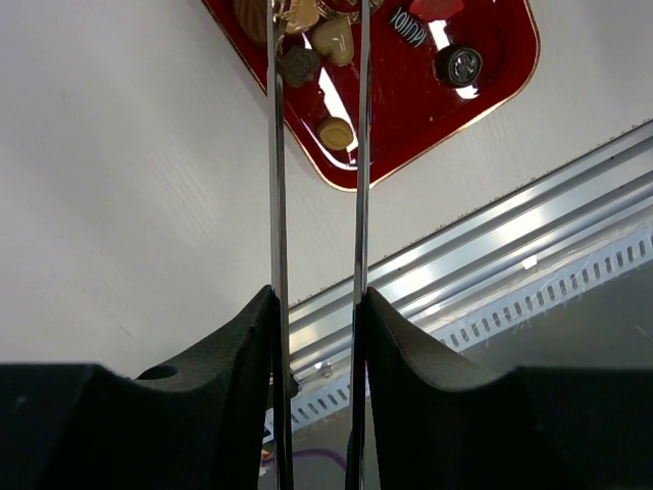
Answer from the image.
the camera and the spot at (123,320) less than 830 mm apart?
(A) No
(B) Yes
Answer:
B
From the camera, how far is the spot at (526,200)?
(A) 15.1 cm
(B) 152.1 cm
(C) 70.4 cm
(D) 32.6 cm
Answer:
D
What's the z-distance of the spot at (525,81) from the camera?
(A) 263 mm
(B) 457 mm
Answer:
A
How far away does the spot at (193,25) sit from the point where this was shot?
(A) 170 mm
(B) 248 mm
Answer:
B
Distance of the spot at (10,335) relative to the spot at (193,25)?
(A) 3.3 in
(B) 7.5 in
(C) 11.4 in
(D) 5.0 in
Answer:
C
